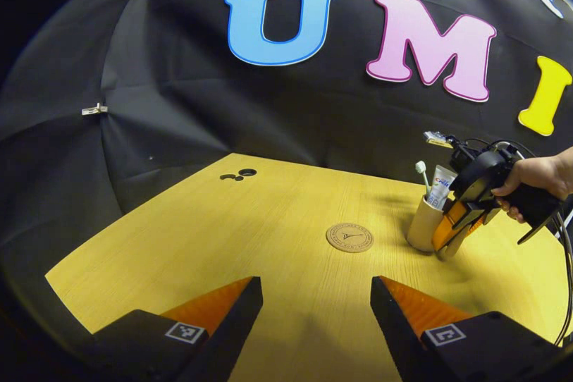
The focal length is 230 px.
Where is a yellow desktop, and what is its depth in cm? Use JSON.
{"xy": [263, 232], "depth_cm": 39.2}
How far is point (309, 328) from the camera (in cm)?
21.8
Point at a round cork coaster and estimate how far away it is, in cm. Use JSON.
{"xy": [349, 237], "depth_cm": 40.3}
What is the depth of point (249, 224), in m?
0.41
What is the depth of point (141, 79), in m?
0.48
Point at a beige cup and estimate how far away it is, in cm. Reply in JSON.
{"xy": [423, 225], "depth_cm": 36.4}
